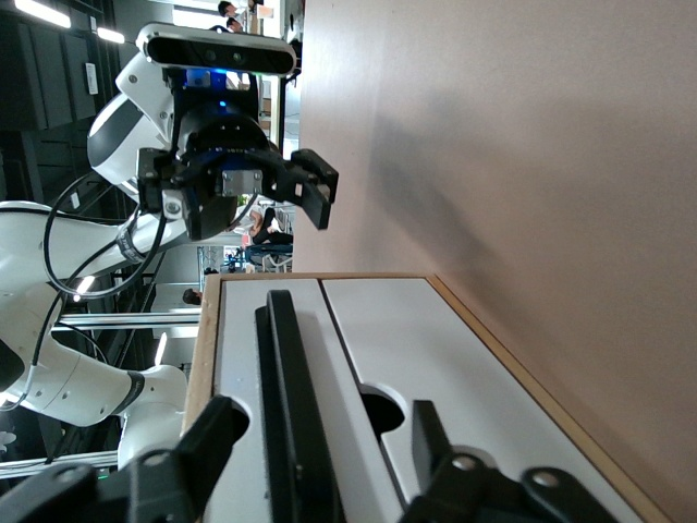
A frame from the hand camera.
Distance from pixel (634, 106) to the handle at (290, 414)? [cm] Number only.
Answer: 20.7
Not the pixel distance, the real one: how far is pixel (463, 481) from pixel (362, 287)? [cm] Number only.
Answer: 24.8
Can you tell how far pixel (206, 216) is from the camera? [cm] Number only.
Answer: 34.5
